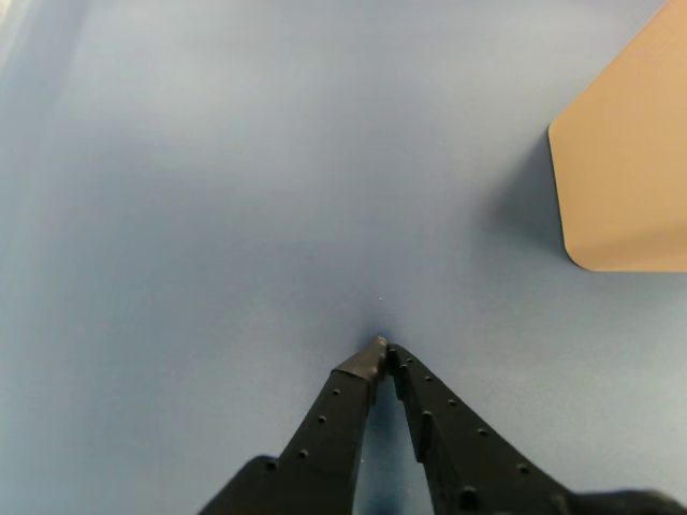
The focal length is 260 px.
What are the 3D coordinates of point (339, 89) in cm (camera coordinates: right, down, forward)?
(0.2, -9.8, 15.3)

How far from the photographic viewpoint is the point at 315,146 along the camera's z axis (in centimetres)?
14.7

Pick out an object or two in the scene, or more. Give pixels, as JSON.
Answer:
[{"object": "box", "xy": [629, 161]}]

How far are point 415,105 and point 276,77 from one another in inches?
3.33

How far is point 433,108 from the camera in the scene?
0.146m

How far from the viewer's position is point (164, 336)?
0.135 meters

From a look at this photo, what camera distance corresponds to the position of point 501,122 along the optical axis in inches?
5.55

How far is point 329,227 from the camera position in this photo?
0.138 metres

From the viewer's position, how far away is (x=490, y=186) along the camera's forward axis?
0.443 feet

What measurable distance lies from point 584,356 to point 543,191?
7.9 cm

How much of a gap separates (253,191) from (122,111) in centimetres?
10.6

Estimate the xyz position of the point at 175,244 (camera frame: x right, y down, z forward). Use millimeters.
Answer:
(-87, -7, 143)

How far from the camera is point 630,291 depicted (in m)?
0.120

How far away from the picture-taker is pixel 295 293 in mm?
133

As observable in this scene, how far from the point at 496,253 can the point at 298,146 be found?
11.7 centimetres
